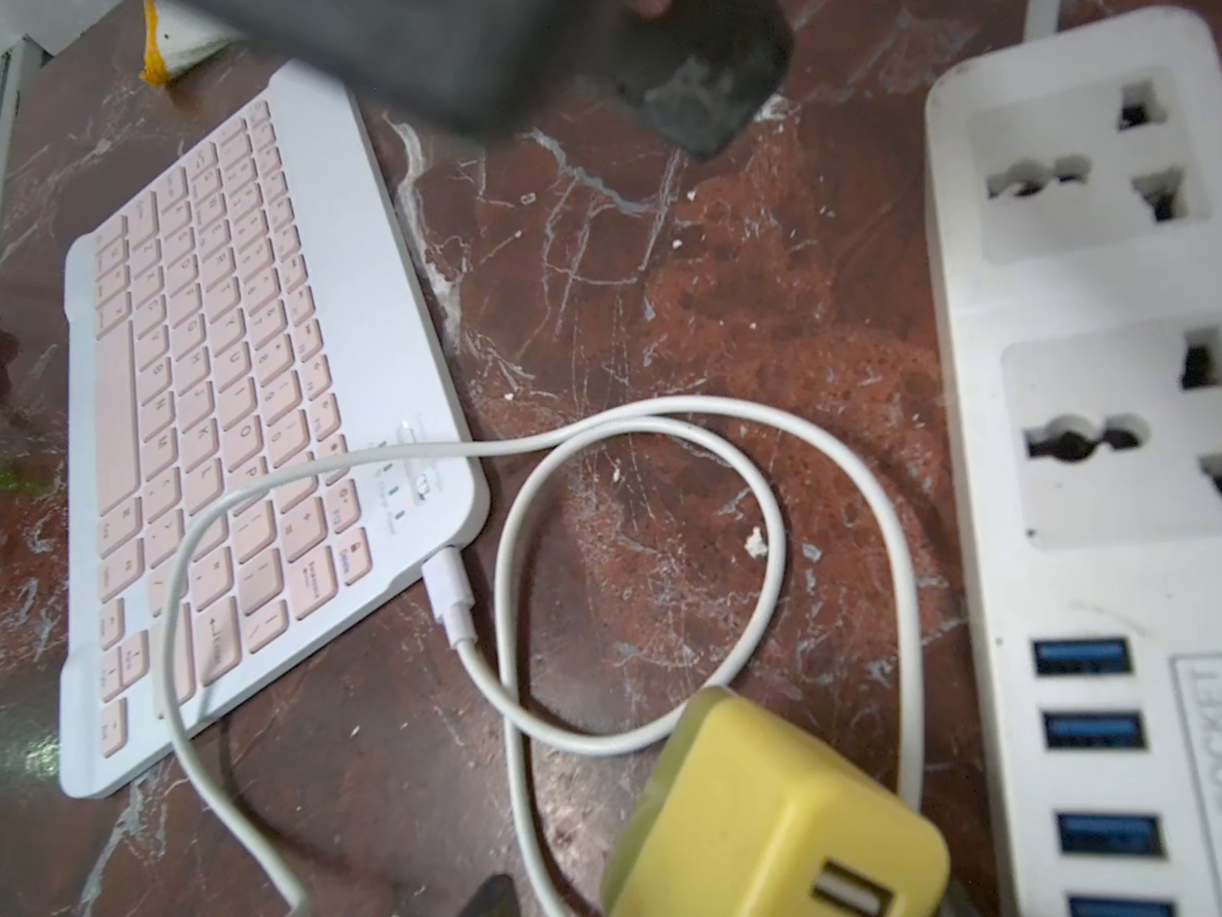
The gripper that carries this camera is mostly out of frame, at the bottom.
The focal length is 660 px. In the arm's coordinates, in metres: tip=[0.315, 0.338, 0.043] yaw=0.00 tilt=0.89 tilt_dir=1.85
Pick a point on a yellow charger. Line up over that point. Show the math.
Yellow charger: pixel (773, 882)
Spot straight below the gripper: (714, 903)
Gap right in the picture ≈ 0.014 m
Gap up in the picture ≈ 0.005 m
Picture right, in the arm's axes = (cos(yaw), sin(yaw)) = (cos(0.00), sin(0.00)) = (1.000, 0.000)
Picture up, in the arm's axes = (-sin(yaw), cos(yaw)) = (0.000, 1.000)
Move = gap right · picture right + gap up · picture up = 0.014 · (1.000, 0.000) + 0.005 · (0.000, 1.000) = (0.014, 0.005) m
Goal = tip + move = (0.315, 0.338) + (0.014, 0.005) = (0.329, 0.343) m
Length of the move = √(0.014² + 0.005²) = 0.015 m
Lined up to begin with (within 0.02 m)? 0.015 < 0.02, so yes
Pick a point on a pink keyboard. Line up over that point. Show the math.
Pink keyboard: pixel (222, 399)
Spot straight below the gripper: (714, 903)
Gap right in the picture ≈ -0.185 m
Gap up in the picture ≈ 0.130 m
Picture right, in the arm's axes = (cos(yaw), sin(yaw)) = (cos(0.00), sin(0.00)) = (1.000, 0.000)
Picture up, in the arm's axes = (-sin(yaw), cos(yaw)) = (0.000, 1.000)
Move = gap right · picture right + gap up · picture up = -0.185 · (1.000, 0.000) + 0.130 · (0.000, 1.000) = (-0.185, 0.130) m
Goal = tip + move = (0.315, 0.338) + (-0.185, 0.130) = (0.130, 0.468) m
Length of the move = √((-0.185)² + 0.130²) = 0.226 m
Lined up to begin with (within 0.02 m)? 0.226 ≥ 0.02, so no
